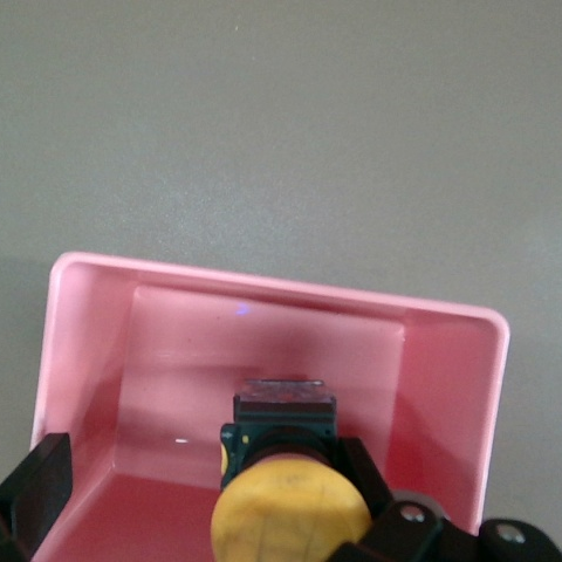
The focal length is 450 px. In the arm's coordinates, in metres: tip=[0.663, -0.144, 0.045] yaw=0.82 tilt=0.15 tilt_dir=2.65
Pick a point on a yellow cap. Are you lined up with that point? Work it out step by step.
Yellow cap: at (288, 509)
Going straight down, the gripper lands at: (218, 414)
Error right in the picture ≈ 0.026 m
Error up in the picture ≈ 0.002 m
Picture right, in the arm's axes = (cos(yaw), sin(yaw)) = (cos(0.82), sin(0.82)) = (0.682, 0.731)
Picture up, in the arm's axes = (-sin(yaw), cos(yaw)) = (-0.731, 0.682)
Move = error right × picture right + error up × picture up = 0.026 × (0.682, 0.731) + 0.002 × (-0.731, 0.682) = (0.016, 0.020) m
New position = tip + move = (0.663, -0.144) + (0.016, 0.020) = (0.679, -0.124) m
Length of the move = √(0.016² + 0.020²) = 0.026 m
Lined up (within 0.02 m)? 0.026 ≥ 0.02, so no
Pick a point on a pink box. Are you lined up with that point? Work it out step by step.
Pink box: at (153, 344)
Going straight down, the gripper lands at: (218, 414)
Error right in the picture ≈ -0.029 m
Error up in the picture ≈ 0.033 m
Picture right, in the arm's axes = (cos(yaw), sin(yaw)) = (cos(0.82), sin(0.82)) = (0.682, 0.731)
Picture up, in the arm's axes = (-sin(yaw), cos(yaw)) = (-0.731, 0.682)
Move = error right × picture right + error up × picture up = -0.029 × (0.682, 0.731) + 0.033 × (-0.731, 0.682) = (-0.044, 0.001) m
New position = tip + move = (0.663, -0.144) + (-0.044, 0.001) = (0.619, -0.143) m
Length of the move = √((-0.044)² + 0.001²) = 0.044 m
Lined up (within 0.02 m)? 0.044 ≥ 0.02, so no
